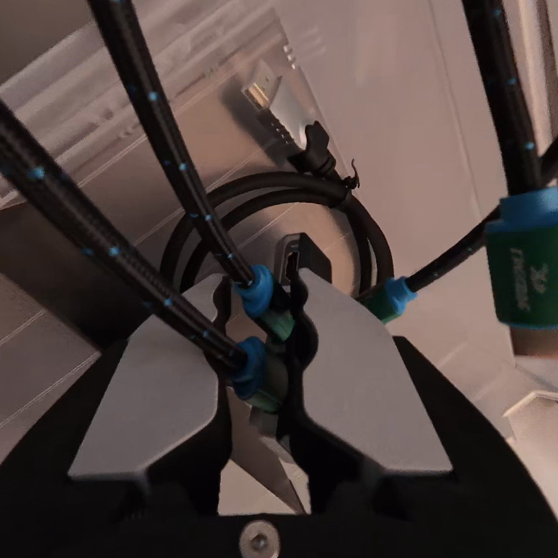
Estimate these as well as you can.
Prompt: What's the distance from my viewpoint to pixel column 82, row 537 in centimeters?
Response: I'd estimate 5.1 centimetres.

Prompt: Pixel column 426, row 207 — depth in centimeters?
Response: Roughly 22.8 centimetres from the viewpoint.

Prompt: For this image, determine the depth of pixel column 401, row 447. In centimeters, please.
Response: The camera is 6.6 centimetres from pixel column 401, row 447.

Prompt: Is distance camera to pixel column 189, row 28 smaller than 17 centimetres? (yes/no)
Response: Yes

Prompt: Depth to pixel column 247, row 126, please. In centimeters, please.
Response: Roughly 17.4 centimetres.

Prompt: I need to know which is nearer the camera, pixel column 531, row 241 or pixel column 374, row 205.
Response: I'd say pixel column 531, row 241.

